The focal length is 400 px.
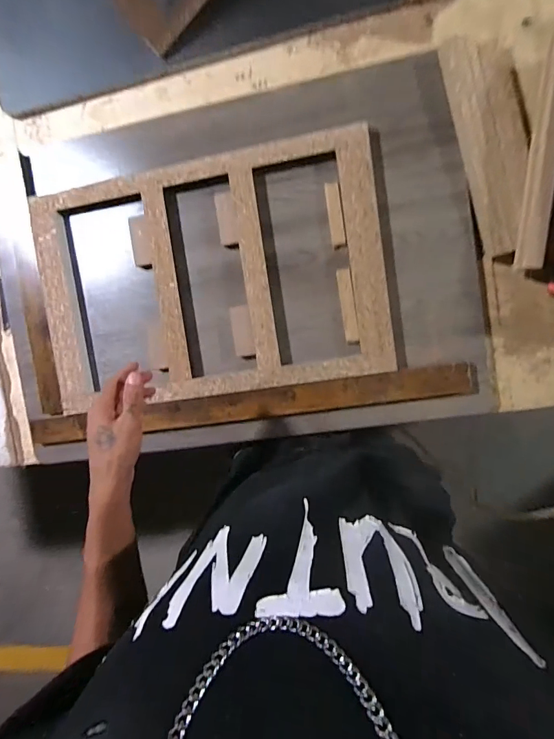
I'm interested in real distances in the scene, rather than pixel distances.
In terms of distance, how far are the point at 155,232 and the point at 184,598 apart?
0.555 metres

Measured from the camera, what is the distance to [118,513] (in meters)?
0.428

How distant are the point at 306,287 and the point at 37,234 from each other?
18.16 inches

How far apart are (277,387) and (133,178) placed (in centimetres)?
40.9

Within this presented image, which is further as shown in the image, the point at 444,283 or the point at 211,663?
the point at 444,283

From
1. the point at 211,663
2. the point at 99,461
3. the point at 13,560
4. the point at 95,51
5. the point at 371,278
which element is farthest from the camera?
the point at 13,560

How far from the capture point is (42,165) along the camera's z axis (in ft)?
2.289

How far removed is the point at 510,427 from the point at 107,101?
4.116 feet

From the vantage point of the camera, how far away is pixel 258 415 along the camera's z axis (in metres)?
0.664

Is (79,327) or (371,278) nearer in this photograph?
(371,278)

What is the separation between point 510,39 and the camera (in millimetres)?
594

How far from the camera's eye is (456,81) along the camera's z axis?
1.908 ft

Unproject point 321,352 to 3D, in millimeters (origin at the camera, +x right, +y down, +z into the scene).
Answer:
(72, -27, 660)

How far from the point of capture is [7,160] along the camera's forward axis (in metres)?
0.700

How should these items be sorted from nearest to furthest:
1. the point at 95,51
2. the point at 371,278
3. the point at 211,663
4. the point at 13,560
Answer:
the point at 211,663
the point at 371,278
the point at 95,51
the point at 13,560

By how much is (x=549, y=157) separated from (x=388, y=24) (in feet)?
1.034

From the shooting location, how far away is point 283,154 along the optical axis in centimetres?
62.1

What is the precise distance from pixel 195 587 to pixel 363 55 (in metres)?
0.743

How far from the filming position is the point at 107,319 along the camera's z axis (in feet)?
2.305

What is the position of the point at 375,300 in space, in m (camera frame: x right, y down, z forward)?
(0.150, -0.105, 0.618)

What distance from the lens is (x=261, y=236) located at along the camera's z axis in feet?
2.077

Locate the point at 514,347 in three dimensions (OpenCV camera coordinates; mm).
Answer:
(369, -34, 629)

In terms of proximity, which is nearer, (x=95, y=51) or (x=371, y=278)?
(x=371, y=278)
